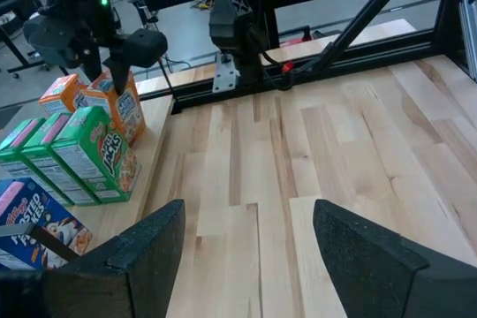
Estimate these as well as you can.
So which is further, the green cereal box located at (91, 147) or the orange box located at (122, 107)? Answer in a sentence.
Answer:
That would be the orange box.
Before I pick it up, is the green cereal box located at (91, 147) wider than 4 cm?
Answer:
Yes
In the real world, how long is the green cereal box located at (91, 147)? No need to be exact. Answer in a sentence.
Answer:
I'd say 12 cm.
